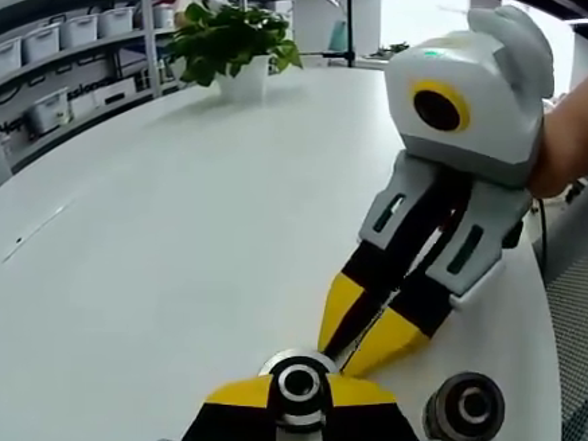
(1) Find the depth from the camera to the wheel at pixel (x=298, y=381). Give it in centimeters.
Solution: 11.8 cm
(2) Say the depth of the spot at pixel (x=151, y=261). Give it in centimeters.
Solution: 22.0 cm
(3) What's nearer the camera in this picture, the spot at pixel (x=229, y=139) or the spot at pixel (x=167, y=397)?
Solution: The spot at pixel (x=167, y=397)
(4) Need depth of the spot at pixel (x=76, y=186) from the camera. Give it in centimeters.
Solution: 38.7 cm
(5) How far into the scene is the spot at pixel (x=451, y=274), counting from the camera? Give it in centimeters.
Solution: 11.1 cm
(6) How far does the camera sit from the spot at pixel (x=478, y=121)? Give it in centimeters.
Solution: 9.5 cm
